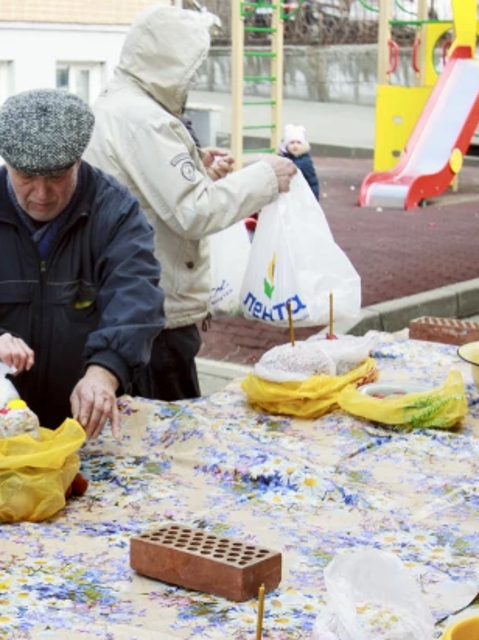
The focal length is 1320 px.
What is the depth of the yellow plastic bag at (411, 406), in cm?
397.5
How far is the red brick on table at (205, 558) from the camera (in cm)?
278.5
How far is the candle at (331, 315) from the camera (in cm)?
464.8
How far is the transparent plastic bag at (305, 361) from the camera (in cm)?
423.0
